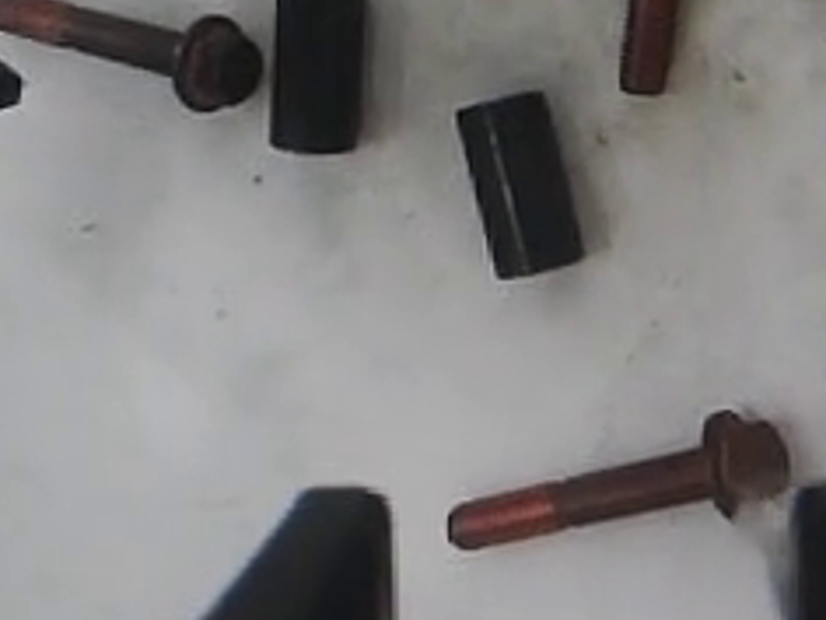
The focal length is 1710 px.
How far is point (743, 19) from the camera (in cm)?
31.4
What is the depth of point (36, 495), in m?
0.40
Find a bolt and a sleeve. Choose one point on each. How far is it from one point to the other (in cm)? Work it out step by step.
Bolt: at (120, 36), depth ~ 35.8 cm
Sleeve: at (320, 61), depth ~ 33.6 cm
Offset in the image plane ~ 4.6 cm
Depth offset = 35.8 - 33.6 = 2.2 cm
Straight-line distance = sqrt(offset in the image plane**2 + depth offset**2) = sqrt(4.6**2 + 2.2**2) = 5.1 cm
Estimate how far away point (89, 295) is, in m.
0.38
